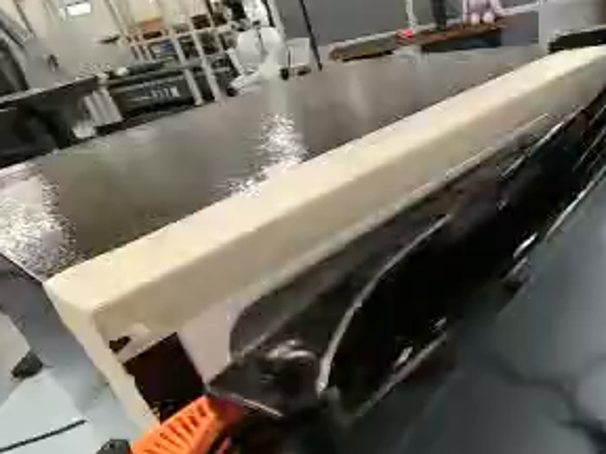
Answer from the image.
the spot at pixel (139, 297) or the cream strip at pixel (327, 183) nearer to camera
It's the spot at pixel (139, 297).
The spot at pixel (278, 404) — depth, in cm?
Depth: 13 cm.
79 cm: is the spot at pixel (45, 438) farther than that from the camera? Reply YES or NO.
YES
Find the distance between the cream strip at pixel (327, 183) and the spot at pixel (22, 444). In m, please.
Close to 1.67 m.
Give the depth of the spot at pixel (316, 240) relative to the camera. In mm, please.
That's 216 mm.
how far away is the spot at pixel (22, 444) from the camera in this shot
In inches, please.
The spot at pixel (22, 444) sits about 62 in away.
